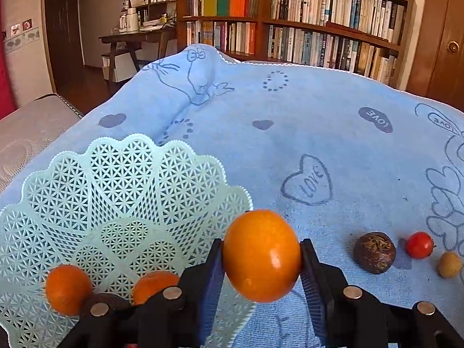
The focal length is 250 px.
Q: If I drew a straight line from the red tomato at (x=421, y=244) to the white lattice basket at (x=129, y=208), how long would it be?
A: 0.280m.
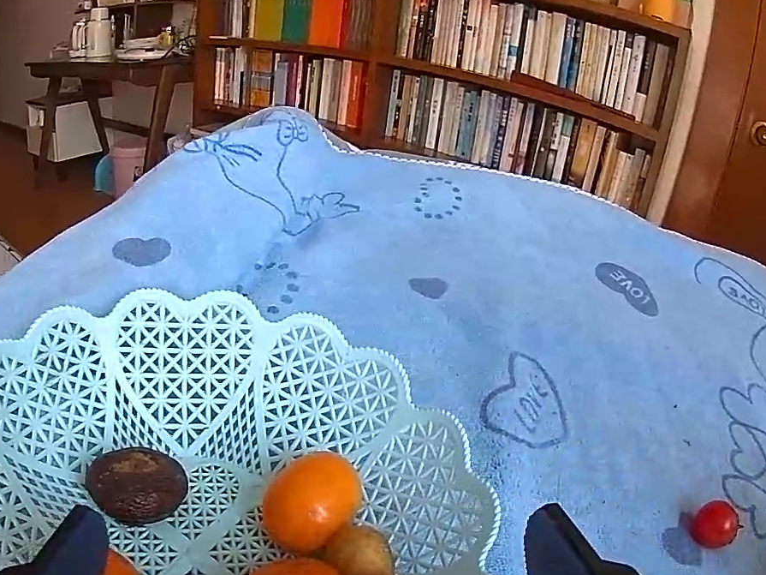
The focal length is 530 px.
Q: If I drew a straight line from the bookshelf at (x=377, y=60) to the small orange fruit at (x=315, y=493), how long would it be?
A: 1.464m.
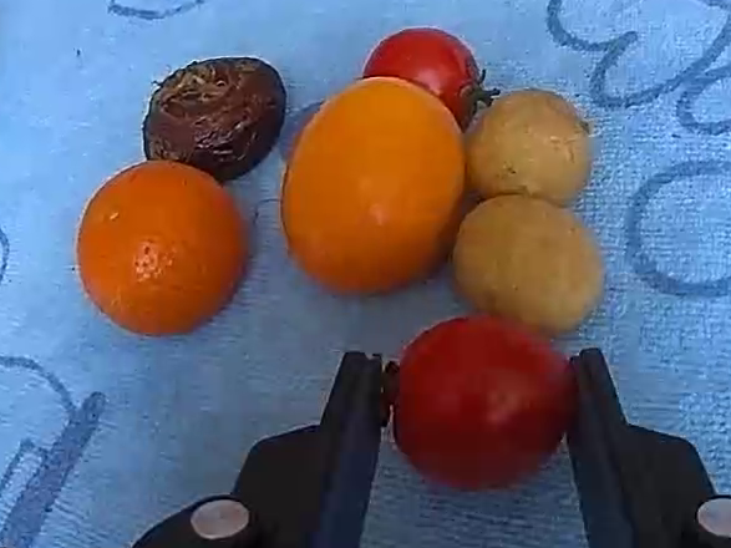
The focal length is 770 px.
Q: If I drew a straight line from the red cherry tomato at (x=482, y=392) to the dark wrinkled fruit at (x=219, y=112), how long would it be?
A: 0.111m.
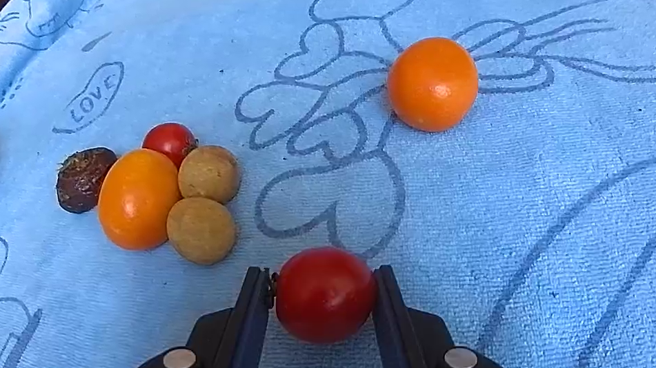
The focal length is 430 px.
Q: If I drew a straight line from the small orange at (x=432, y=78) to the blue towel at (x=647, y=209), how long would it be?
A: 0.097m.
